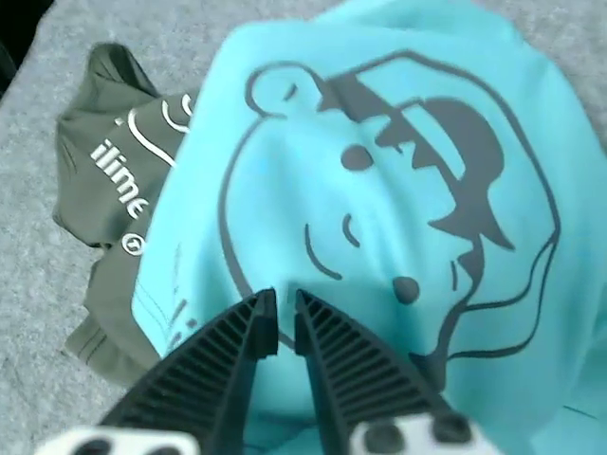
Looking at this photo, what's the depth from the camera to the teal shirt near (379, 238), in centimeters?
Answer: roughly 13.7 centimeters
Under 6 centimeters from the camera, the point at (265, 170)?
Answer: no
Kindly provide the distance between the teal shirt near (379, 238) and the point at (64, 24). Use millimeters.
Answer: roughly 321 millimeters
